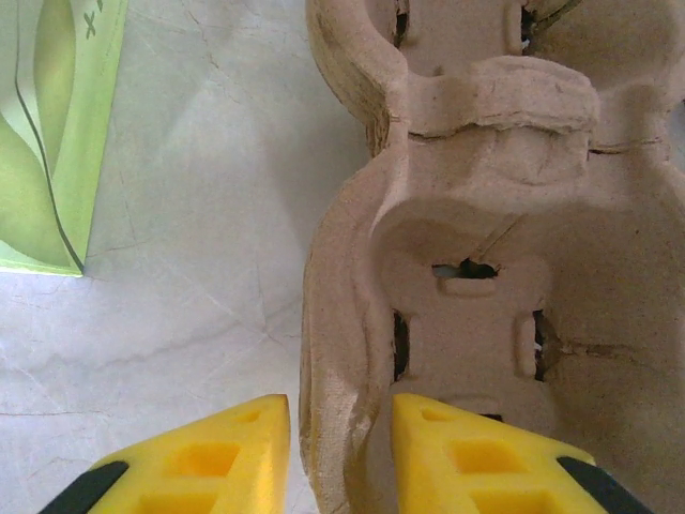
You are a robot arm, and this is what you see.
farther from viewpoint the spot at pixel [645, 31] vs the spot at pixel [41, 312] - the spot at pixel [41, 312]
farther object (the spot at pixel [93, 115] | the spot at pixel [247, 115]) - the spot at pixel [247, 115]
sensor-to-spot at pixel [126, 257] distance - 14 cm
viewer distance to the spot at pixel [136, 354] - 14 cm
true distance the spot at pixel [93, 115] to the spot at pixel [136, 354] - 8 cm
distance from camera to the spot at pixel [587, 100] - 10 cm
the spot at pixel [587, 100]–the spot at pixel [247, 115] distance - 11 cm
